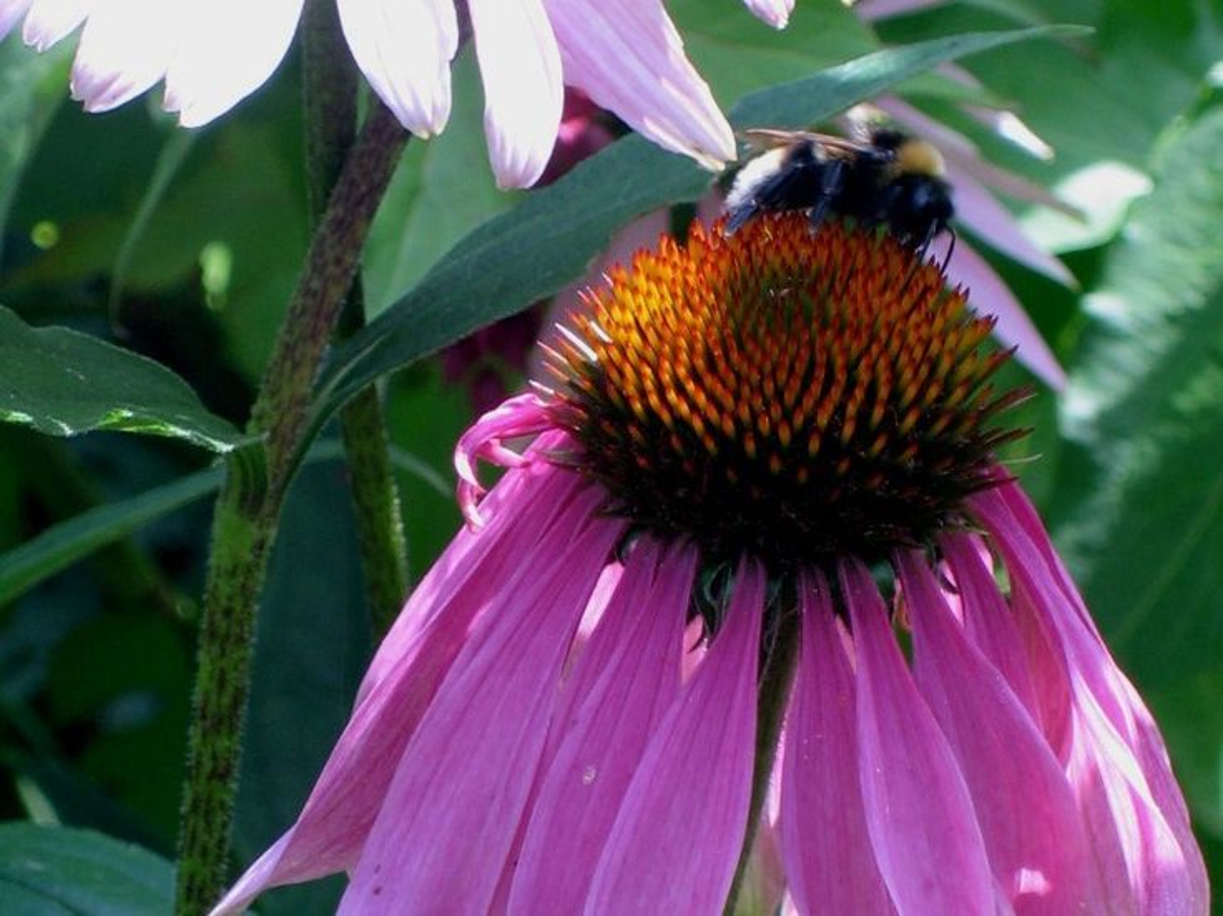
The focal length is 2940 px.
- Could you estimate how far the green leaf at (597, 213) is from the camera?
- around 20 cm
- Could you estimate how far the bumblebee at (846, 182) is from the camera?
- around 23 cm
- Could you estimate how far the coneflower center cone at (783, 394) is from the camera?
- around 20 cm
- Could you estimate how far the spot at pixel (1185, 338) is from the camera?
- around 26 cm
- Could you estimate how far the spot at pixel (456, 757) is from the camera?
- around 19 cm
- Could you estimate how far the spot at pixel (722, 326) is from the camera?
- around 21 cm
